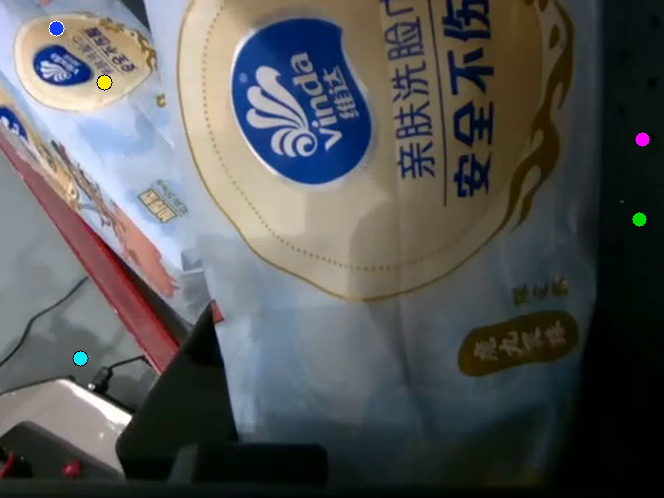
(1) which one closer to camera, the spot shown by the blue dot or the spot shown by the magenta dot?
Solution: Closer: the spot shown by the blue dot
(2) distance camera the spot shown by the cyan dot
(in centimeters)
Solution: Roughly 111.0 cm from the viewpoint.
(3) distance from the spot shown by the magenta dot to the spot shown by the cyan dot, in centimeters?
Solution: Looks like 120.2 cm.
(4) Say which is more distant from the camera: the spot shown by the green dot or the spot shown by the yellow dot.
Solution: The spot shown by the green dot.
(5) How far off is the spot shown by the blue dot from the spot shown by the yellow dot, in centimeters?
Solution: Approximately 3.5 cm.
